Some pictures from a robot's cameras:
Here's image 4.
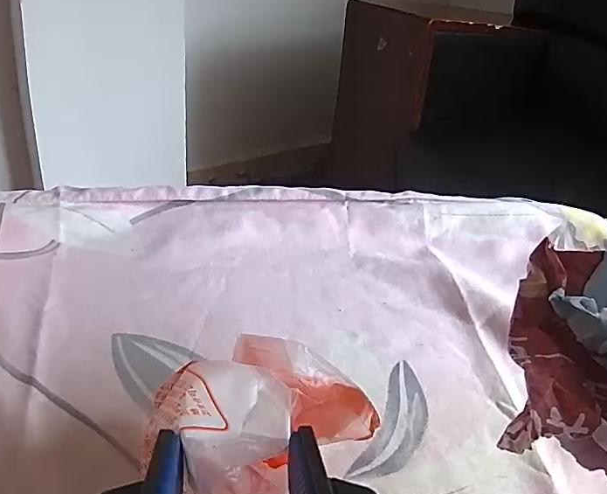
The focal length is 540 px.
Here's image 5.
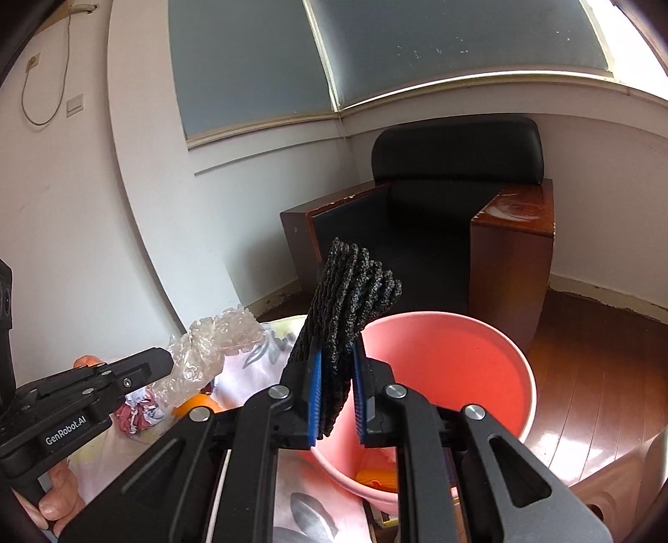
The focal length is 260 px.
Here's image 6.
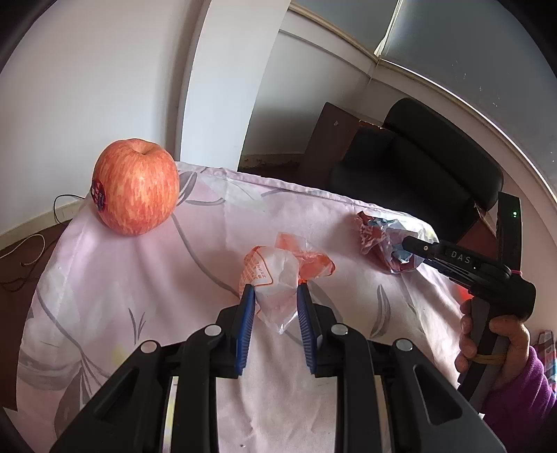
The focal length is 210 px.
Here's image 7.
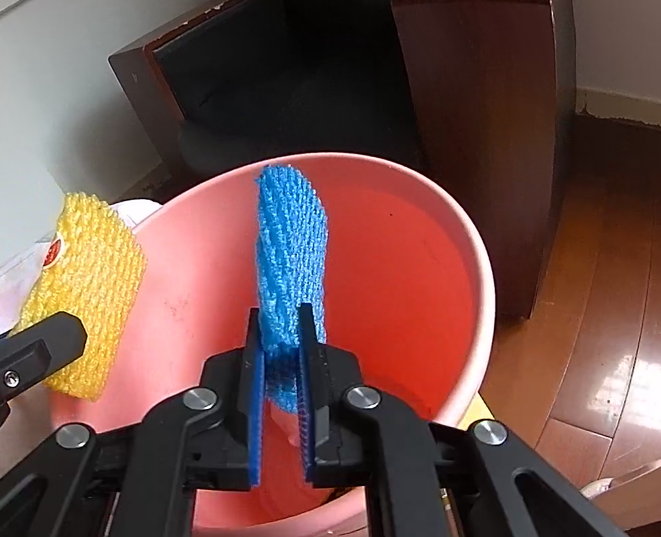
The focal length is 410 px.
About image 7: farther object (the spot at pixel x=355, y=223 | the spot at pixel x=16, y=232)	the spot at pixel x=16, y=232
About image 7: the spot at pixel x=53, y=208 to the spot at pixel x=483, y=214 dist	39 inches
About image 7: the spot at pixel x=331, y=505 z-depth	4 inches
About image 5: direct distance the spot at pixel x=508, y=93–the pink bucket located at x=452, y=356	42 inches
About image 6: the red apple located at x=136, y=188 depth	5 inches
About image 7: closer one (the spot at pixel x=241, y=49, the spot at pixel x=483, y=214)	the spot at pixel x=483, y=214
